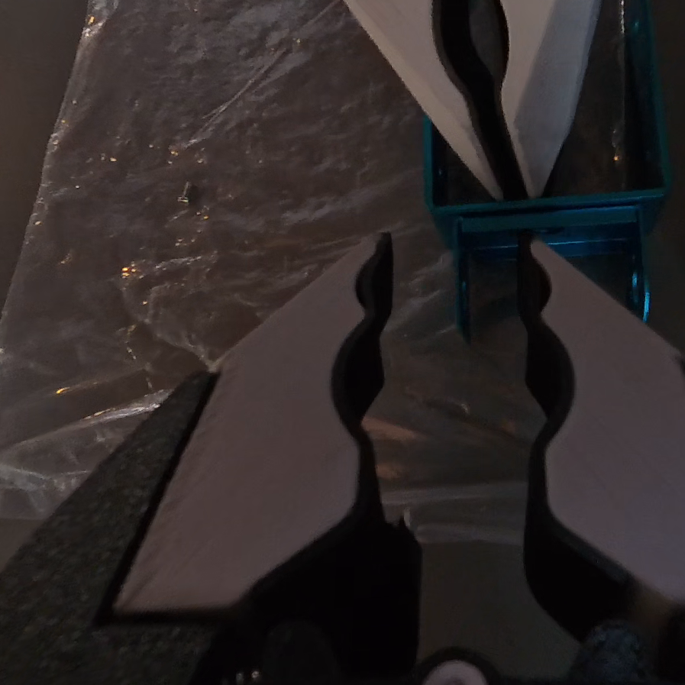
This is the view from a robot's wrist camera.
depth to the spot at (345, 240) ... 6.8 inches
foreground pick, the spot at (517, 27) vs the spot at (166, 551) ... the spot at (166, 551)
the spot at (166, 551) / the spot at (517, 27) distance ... 4.1 inches
